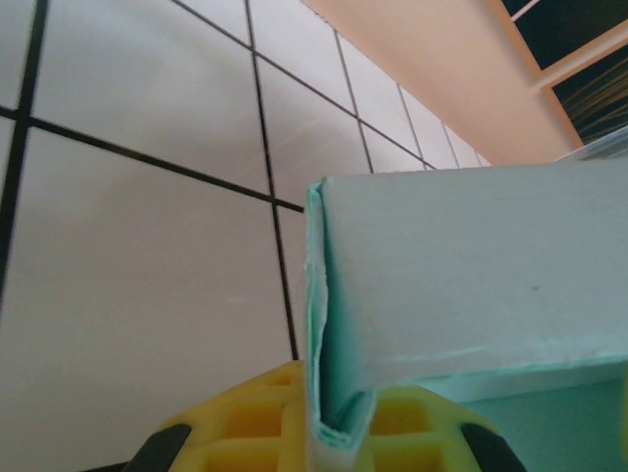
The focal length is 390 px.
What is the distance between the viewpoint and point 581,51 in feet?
1.501

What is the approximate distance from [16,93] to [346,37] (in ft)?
0.954

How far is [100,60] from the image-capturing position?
0.147 meters

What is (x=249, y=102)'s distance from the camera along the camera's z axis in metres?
0.206

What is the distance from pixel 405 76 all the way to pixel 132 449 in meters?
0.430

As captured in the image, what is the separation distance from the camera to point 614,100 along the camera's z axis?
554mm

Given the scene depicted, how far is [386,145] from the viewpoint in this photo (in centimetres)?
31.8

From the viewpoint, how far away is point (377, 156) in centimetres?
29.6

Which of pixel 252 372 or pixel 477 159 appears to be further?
pixel 477 159

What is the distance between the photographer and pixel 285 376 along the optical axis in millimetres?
81

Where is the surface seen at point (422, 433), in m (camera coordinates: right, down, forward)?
(0.017, 0.031, 0.061)

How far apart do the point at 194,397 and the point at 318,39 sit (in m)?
0.276

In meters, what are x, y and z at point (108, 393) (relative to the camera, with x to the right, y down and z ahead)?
(-0.056, 0.043, 0.105)

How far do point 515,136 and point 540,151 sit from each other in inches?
3.41

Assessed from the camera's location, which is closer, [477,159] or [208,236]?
[208,236]

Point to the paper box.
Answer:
(474,276)

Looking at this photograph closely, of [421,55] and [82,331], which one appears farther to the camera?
[421,55]

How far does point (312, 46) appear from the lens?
0.289m
